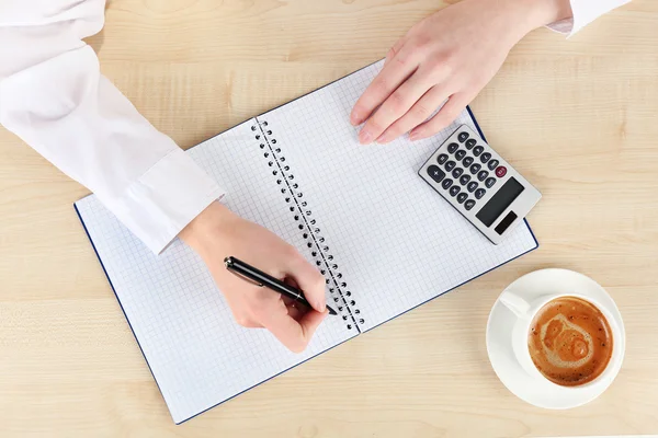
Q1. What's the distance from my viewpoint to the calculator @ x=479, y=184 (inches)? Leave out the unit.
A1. 30.6

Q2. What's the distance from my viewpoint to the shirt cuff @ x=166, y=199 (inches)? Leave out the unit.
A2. 29.3

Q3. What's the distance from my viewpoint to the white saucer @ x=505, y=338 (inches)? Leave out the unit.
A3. 29.8

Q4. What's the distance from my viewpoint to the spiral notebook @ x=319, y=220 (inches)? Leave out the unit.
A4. 30.6

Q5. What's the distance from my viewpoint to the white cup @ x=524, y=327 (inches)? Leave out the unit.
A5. 28.5

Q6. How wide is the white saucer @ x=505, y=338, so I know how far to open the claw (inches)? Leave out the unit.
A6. 4.5

